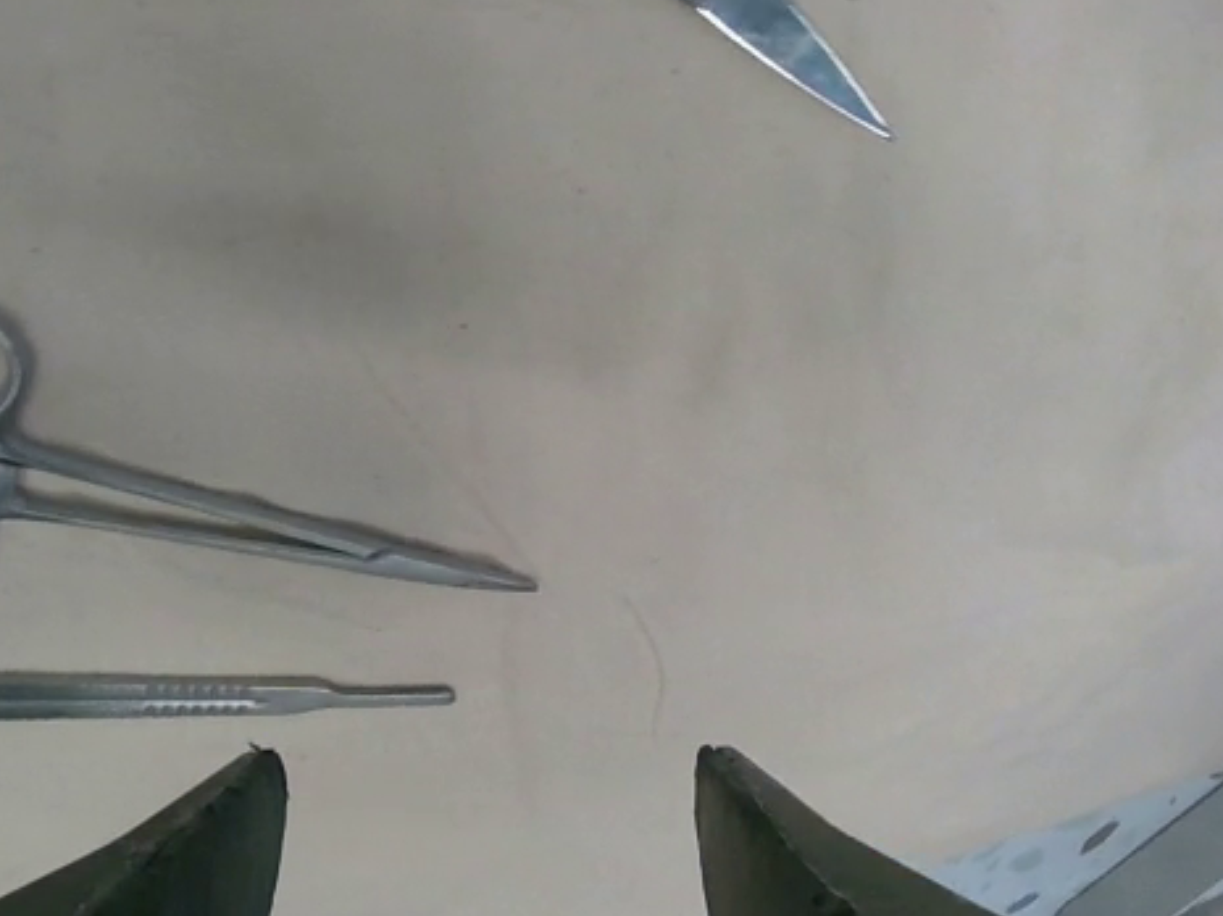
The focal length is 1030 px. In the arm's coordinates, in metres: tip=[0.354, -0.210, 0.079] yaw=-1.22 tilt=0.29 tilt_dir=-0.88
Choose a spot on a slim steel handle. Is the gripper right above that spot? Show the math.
Slim steel handle: at (32, 698)
Going straight down, the gripper lands at: (407, 499)
Gap right in the picture ≈ -0.077 m
Gap up in the picture ≈ -0.032 m
Picture right, in the arm's axes = (cos(yaw), sin(yaw)) = (cos(-1.22), sin(-1.22)) = (0.344, -0.939)
Picture up, in the arm's axes = (-sin(yaw), cos(yaw)) = (0.939, 0.344)
Move = gap right × picture right + gap up × picture up = -0.077 × (0.344, -0.939) + (-0.032) × (0.939, 0.344) = (-0.057, 0.061) m
Goal = tip + move = (0.354, -0.210) + (-0.057, 0.061) = (0.297, -0.149) m
Distance to move = √((-0.057)² + 0.061²) = 0.083 m
Lined up (within 0.02 m)? 0.083 ≥ 0.02, so no
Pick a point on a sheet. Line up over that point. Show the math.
Sheet: at (874, 427)
Going straight down, the gripper lands at: (407, 499)
Gap right in the picture ≈ 0.100 m
Gap up in the picture ≈ -0.001 m
Picture right, in the arm's axes = (cos(yaw), sin(yaw)) = (cos(-1.22), sin(-1.22)) = (0.344, -0.939)
Picture up, in the arm's axes = (-sin(yaw), cos(yaw)) = (0.939, 0.344)
Move = gap right × picture right + gap up × picture up = 0.100 × (0.344, -0.939) + (-0.001) × (0.939, 0.344) = (0.033, -0.094) m
Goal = tip + move = (0.354, -0.210) + (0.033, -0.094) = (0.387, -0.304) m
Distance to move = √(0.033² + (-0.094)²) = 0.100 m
Lined up before moving (within 0.02 m)? 0.100 ≥ 0.02, so no
